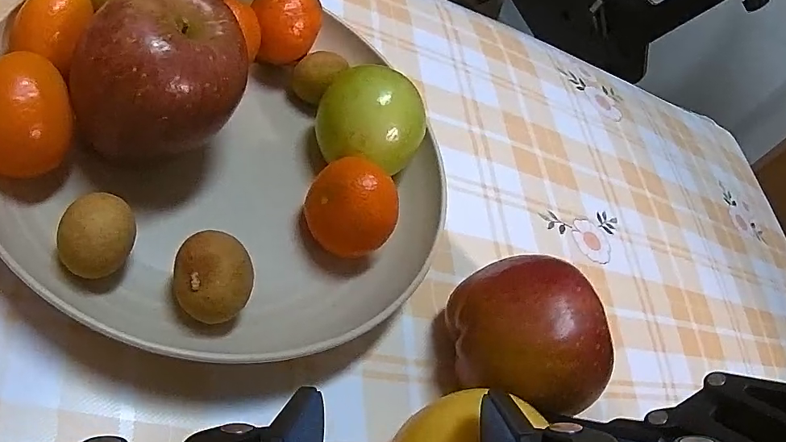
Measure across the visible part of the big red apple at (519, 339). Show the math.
Real size ≈ 5.8 cm
Edges: (456, 353), (607, 322)
Size in pixels = √((607 − 456)² + (353 − 322)²) = 154 px
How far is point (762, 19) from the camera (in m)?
1.135
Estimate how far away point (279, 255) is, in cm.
22.3
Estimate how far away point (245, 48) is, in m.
0.199
